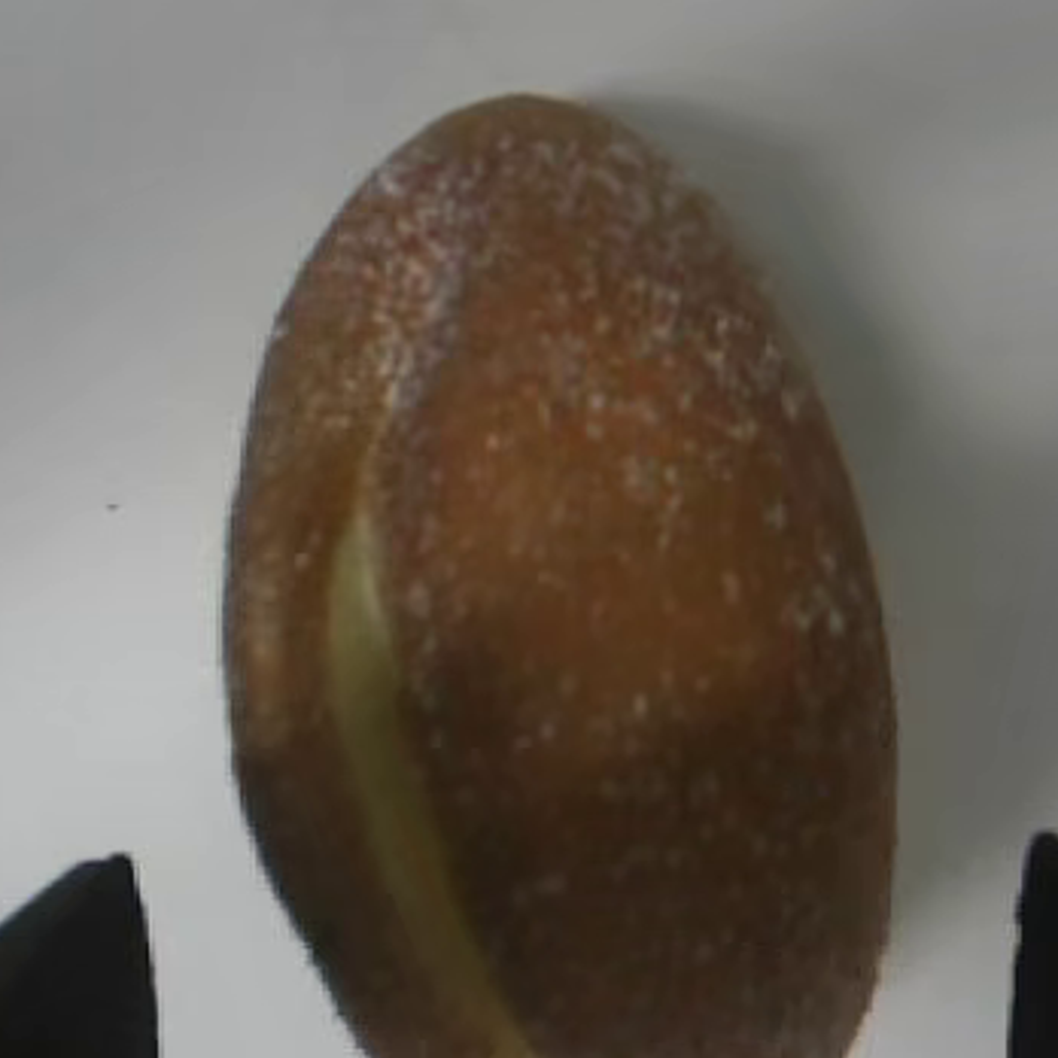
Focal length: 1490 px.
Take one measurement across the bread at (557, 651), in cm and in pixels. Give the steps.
Actual span: about 6.2 cm
Endpoints: (226, 667), (882, 637)
Apparent span = sqrt((882 - 226)^2 + (667 - 637)^2) = 657 px
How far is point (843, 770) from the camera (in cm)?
13.9
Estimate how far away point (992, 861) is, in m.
0.20
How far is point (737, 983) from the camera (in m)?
0.14
